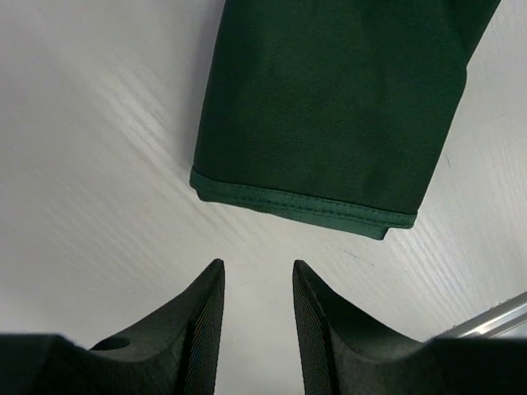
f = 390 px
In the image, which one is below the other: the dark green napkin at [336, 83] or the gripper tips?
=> The gripper tips.
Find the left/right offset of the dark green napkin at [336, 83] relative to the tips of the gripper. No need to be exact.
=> 3 cm right.
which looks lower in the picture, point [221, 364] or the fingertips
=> Point [221, 364].
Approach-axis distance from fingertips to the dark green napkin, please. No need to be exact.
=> 5 cm.
